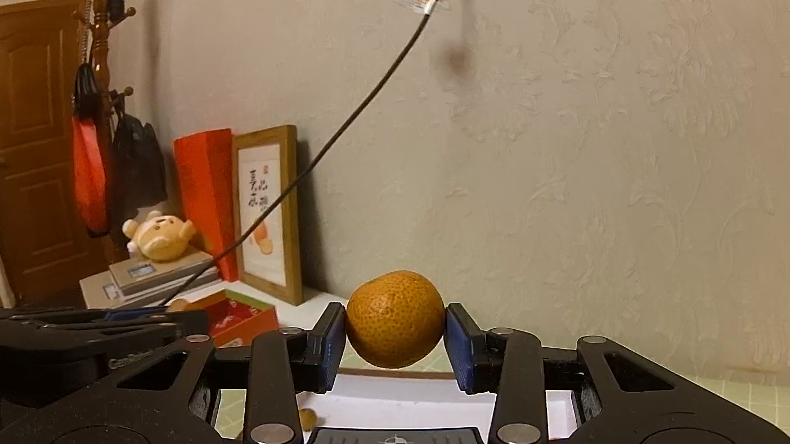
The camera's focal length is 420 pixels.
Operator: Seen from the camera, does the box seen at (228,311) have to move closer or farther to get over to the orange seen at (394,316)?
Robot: closer
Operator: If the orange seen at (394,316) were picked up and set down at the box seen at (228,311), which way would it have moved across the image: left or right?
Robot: left
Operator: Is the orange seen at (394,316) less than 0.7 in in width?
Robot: no
